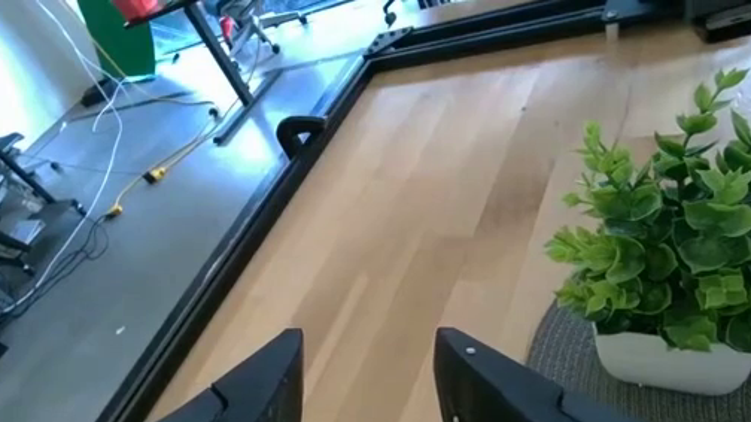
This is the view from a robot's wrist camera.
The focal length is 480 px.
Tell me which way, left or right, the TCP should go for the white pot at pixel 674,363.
right
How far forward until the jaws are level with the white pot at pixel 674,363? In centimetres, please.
~11.8 centimetres
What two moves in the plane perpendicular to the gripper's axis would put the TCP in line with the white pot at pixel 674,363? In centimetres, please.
right by 17.2 centimetres, then down by 7.1 centimetres
